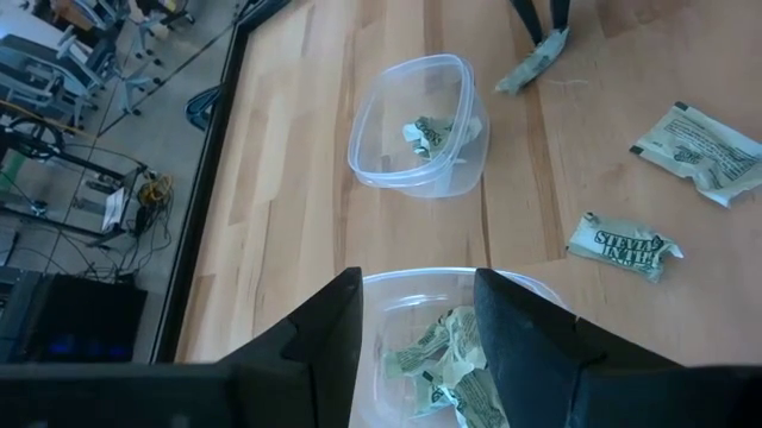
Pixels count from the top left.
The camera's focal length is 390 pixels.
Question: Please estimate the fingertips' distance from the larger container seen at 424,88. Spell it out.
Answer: twenty-five centimetres

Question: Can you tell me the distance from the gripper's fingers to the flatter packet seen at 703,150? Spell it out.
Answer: seventeen centimetres

